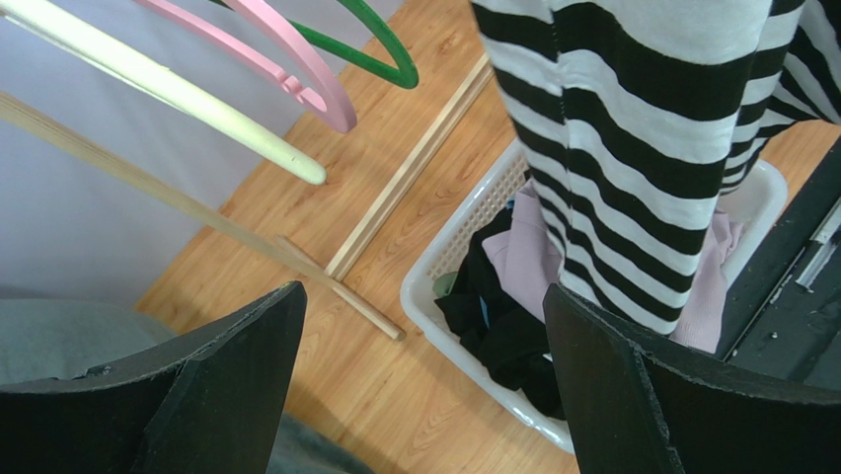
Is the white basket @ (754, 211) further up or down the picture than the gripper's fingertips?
The white basket @ (754, 211) is further up in the picture.

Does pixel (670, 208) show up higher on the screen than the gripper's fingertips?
Yes.

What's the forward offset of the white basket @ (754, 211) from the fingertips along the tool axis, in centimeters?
21.2 centimeters from the fingertips.

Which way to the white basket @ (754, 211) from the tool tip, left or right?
My answer: right.

